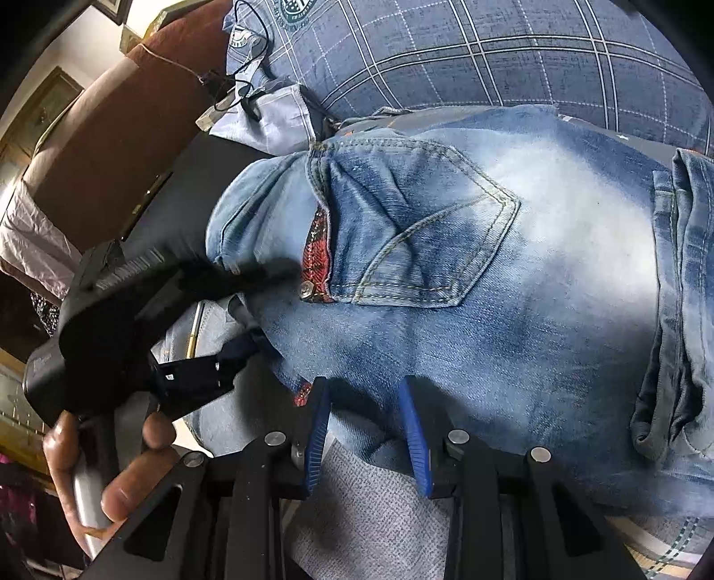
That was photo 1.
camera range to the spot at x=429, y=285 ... 0.12 m
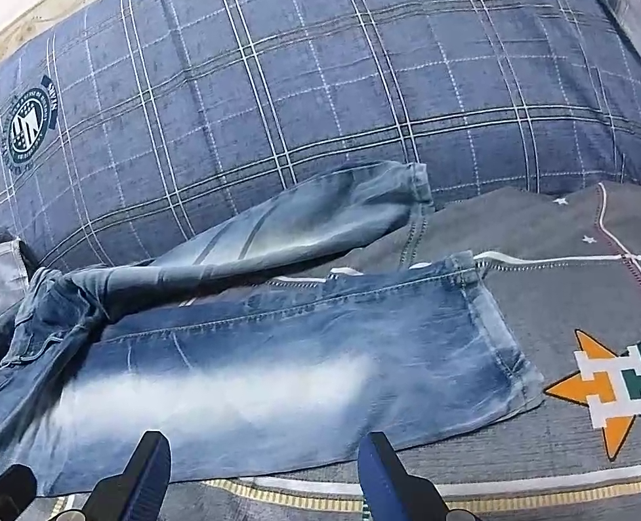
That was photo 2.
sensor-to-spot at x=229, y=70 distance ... 0.48 m
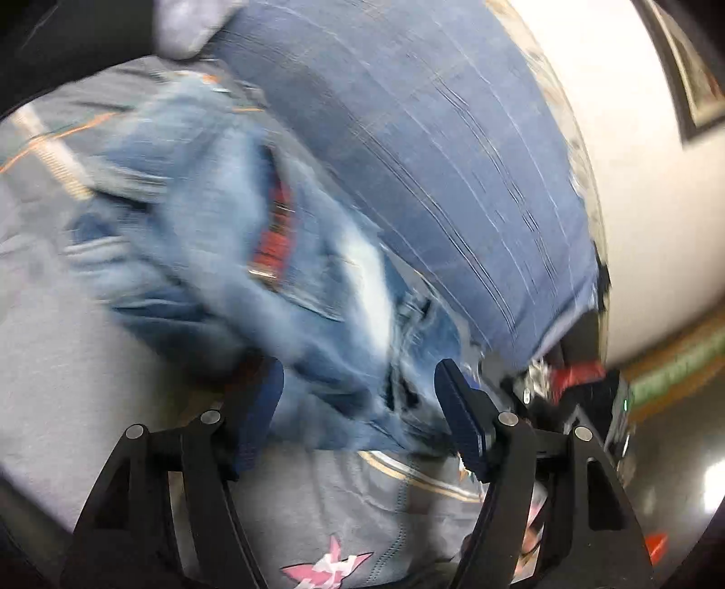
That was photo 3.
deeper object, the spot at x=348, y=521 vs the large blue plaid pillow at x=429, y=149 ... the large blue plaid pillow at x=429, y=149
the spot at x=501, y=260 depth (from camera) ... 0.52 m
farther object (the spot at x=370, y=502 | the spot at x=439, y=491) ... the spot at x=439, y=491
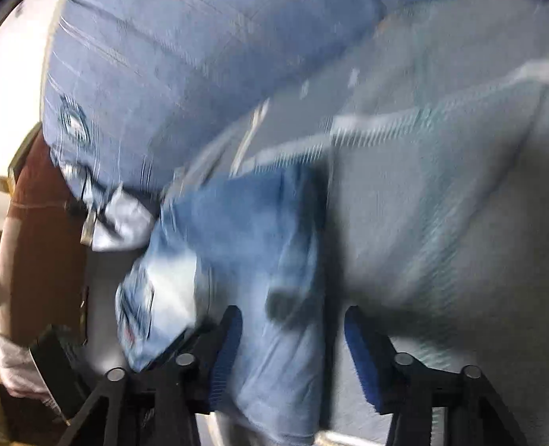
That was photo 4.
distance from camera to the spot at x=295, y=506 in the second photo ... 0.19 m
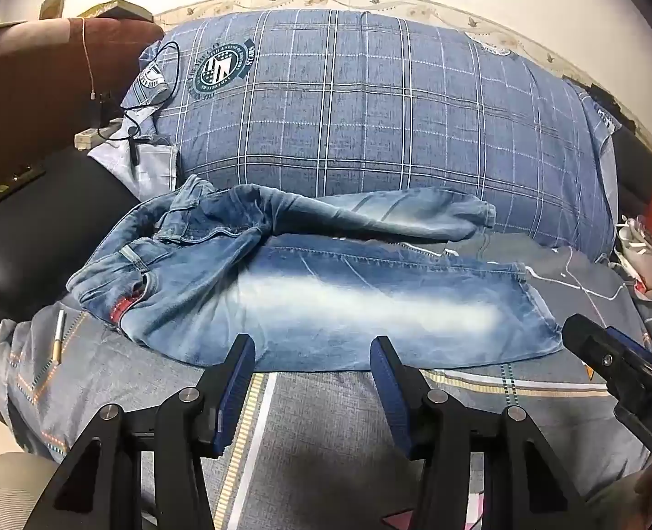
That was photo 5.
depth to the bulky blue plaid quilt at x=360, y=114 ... 0.46 m
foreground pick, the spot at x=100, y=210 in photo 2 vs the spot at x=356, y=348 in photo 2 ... the spot at x=356, y=348 in photo 2
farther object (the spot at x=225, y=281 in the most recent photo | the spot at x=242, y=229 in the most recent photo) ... the spot at x=242, y=229 in the most recent photo
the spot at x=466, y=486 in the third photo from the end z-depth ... 0.34 m
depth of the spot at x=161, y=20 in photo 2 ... 0.47 m
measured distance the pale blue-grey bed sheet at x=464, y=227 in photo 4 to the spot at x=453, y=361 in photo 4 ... 0.06 m
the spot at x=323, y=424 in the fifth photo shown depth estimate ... 0.18 m
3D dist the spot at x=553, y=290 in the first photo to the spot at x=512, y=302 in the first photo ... 0.02 m
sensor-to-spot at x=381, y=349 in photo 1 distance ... 0.12 m
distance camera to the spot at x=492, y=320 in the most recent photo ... 0.26 m
